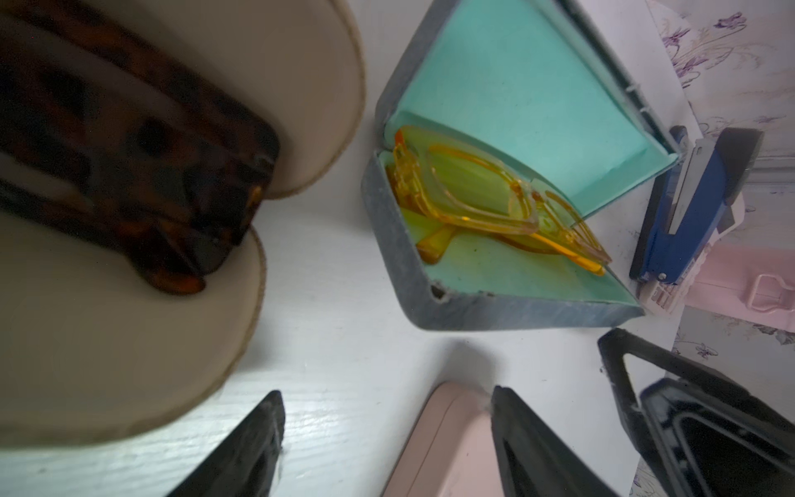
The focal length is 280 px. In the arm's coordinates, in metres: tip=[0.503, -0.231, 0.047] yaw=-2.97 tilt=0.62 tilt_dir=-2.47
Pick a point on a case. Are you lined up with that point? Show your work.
Case: at (509, 76)
Spot straight below the gripper: (350, 350)
Error right in the picture ≈ 0.057 m
Error up in the picture ≈ 0.107 m
Picture right, in the arm's axes = (cos(yaw), sin(yaw)) = (cos(-2.97), sin(-2.97)) = (-0.985, -0.171)
Picture up, in the arm's axes = (-sin(yaw), cos(yaw)) = (0.171, -0.985)
Move = error right * picture right + error up * picture up = 0.057 * (-0.985, -0.171) + 0.107 * (0.171, -0.985) = (-0.038, -0.115) m
Target = tip + move = (0.503, -0.231) + (-0.038, -0.115) = (0.465, -0.346) m
Length of the move = sqrt((-0.038)^2 + (-0.115)^2) = 0.121 m
Lined up (within 0.02 m)? 0.121 >= 0.02, so no
